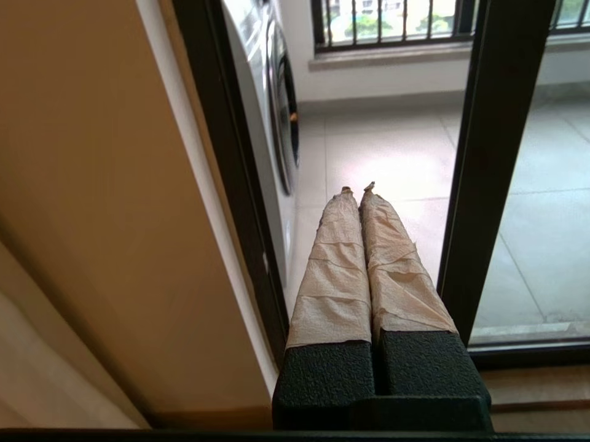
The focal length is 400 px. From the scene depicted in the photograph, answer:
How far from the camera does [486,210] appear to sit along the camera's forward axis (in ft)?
2.06

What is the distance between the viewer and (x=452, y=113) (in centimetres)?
203.3

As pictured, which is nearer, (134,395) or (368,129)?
(134,395)

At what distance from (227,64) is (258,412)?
729 millimetres

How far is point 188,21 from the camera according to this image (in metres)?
0.47

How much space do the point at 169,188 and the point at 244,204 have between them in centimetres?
14.2

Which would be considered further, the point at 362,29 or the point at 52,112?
the point at 362,29

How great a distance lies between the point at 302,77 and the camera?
209.8 centimetres

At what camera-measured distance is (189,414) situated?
910 mm

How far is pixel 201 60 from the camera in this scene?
0.50 meters

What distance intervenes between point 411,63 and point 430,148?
505mm

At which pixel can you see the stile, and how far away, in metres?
(494, 154), 0.565 metres

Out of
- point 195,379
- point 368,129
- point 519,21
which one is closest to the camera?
point 519,21

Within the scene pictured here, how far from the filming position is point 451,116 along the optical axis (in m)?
2.02

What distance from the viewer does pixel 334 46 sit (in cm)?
212.4

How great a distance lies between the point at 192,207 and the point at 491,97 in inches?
16.43

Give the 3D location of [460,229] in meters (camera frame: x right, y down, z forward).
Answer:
(0.276, 0.014, 0.661)

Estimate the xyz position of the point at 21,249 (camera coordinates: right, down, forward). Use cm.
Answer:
(-39.1, 4.1, 60.0)
